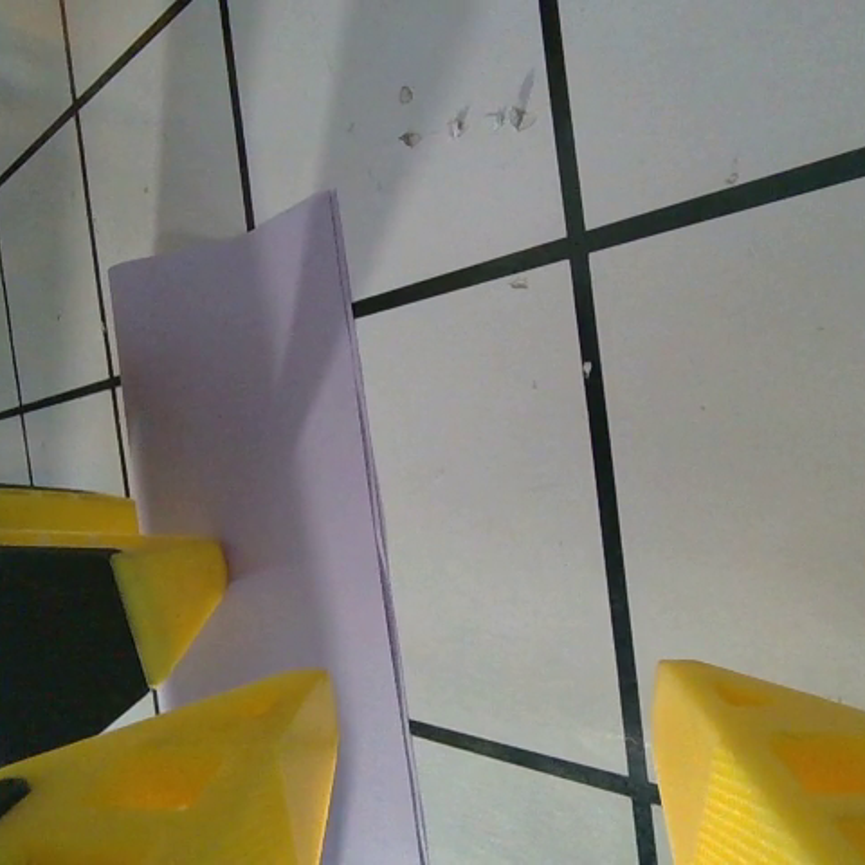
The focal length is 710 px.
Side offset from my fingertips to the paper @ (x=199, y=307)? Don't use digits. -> Left eighty-five millimetres.
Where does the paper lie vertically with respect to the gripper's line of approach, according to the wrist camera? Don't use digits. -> Up thirteen millimetres.
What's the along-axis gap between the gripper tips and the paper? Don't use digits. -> One hundred forty millimetres.
